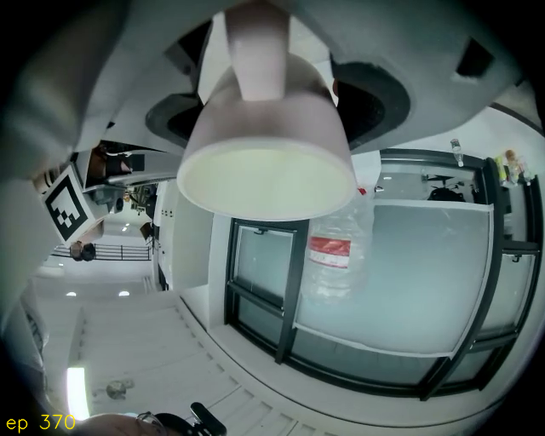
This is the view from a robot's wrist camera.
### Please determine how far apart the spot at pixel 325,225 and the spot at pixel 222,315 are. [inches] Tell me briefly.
roughly 74.6 inches

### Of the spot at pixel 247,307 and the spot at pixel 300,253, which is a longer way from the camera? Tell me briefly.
The spot at pixel 247,307, I'd say.

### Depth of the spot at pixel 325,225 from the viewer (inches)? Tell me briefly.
It's about 17.3 inches away.

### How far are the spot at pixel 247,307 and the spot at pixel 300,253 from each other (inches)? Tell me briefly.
~45.1 inches

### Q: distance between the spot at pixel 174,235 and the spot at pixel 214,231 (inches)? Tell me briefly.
I get 16.9 inches.

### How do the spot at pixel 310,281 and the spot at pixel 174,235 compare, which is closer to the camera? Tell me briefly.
The spot at pixel 310,281 sits closer.

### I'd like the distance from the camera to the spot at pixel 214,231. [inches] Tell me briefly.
The camera is 54.4 inches from the spot at pixel 214,231.

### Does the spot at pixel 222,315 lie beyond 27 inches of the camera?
yes

